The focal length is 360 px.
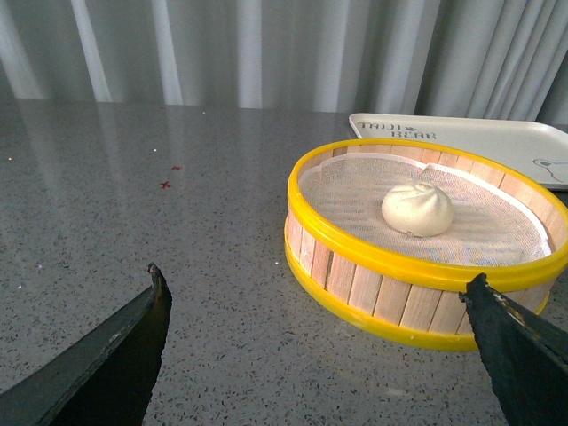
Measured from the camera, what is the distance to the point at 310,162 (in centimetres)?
33.7

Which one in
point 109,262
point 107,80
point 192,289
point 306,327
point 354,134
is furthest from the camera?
point 107,80

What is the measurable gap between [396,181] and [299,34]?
41.2cm

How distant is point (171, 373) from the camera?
0.699 feet

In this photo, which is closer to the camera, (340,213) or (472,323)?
(472,323)

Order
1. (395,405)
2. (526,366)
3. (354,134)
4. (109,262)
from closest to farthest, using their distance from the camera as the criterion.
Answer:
(526,366)
(395,405)
(109,262)
(354,134)

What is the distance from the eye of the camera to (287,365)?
222mm

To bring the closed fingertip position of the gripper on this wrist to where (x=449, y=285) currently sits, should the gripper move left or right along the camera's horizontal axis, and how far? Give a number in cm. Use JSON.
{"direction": "right", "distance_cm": 8.8}

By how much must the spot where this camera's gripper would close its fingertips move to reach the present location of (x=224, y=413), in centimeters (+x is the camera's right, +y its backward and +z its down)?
(-4.2, -9.3, 8.6)

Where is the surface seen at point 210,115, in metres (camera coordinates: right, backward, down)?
(-0.141, -0.683, -0.198)

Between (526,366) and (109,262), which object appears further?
(109,262)

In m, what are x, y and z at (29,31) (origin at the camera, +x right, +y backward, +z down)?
(-0.464, -0.642, -0.341)

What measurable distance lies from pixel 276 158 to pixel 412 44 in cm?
35.4

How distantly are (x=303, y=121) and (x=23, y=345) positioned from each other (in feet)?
1.85

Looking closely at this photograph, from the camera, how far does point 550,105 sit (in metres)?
0.71

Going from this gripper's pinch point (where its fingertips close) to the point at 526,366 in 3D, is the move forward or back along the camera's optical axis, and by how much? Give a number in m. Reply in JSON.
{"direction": "back", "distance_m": 0.024}

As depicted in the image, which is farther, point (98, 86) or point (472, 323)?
point (98, 86)

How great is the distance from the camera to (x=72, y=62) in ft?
2.24

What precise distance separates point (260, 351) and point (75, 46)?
2.314 feet

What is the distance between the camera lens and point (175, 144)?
0.54 metres

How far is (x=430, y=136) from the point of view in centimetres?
64.6

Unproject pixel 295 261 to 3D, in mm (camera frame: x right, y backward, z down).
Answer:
(9, -283, 34)

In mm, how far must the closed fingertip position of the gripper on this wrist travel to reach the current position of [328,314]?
166

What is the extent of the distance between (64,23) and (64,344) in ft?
2.15

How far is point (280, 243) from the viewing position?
13.02 inches

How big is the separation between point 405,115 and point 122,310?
70.4cm

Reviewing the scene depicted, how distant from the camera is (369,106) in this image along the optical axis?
2.388 feet
